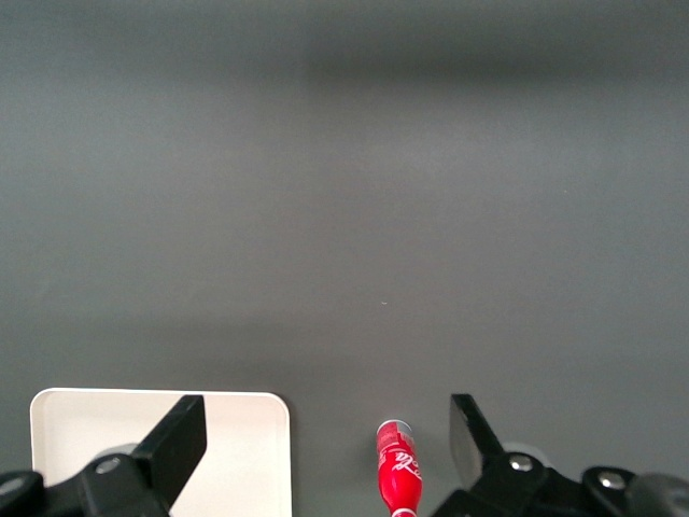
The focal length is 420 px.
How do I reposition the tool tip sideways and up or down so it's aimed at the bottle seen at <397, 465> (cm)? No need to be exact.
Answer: Right 7 cm, down 23 cm.
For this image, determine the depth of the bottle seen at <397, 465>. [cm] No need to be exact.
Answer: Approximately 49 cm.
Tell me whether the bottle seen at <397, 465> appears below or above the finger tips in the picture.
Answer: Below.
